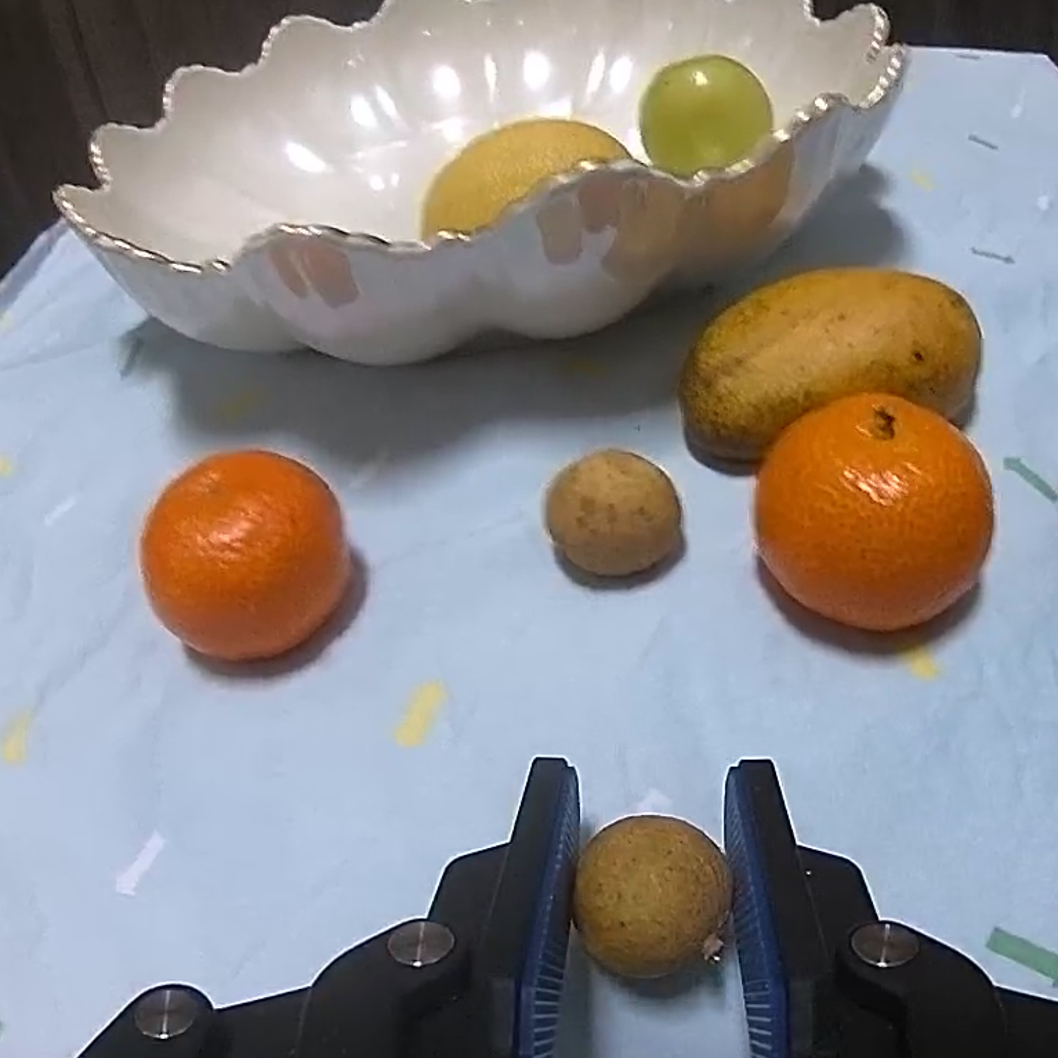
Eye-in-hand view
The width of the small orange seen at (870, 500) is 0.045 m.
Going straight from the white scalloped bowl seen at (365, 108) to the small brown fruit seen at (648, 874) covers 0.352 m.
